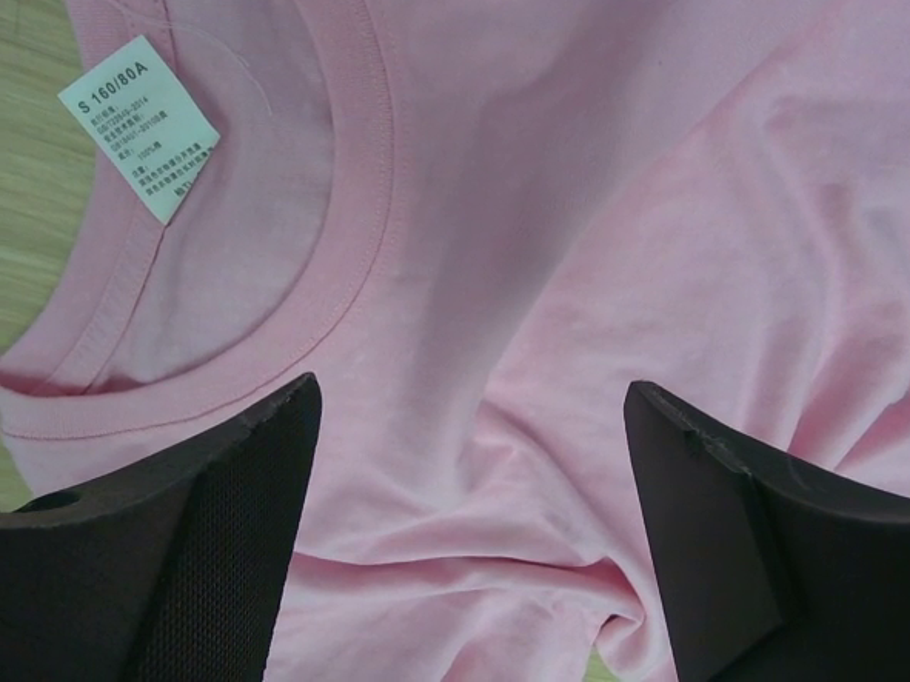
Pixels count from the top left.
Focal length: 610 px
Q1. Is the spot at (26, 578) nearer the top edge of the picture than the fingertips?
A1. No.

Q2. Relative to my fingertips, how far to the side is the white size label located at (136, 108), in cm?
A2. left 9.5

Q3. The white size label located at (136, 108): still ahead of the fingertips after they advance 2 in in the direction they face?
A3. Yes.

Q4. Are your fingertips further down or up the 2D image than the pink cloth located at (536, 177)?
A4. Down.

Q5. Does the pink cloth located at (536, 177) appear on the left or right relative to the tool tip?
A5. right

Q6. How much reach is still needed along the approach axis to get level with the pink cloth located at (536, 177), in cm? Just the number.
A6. 7.4

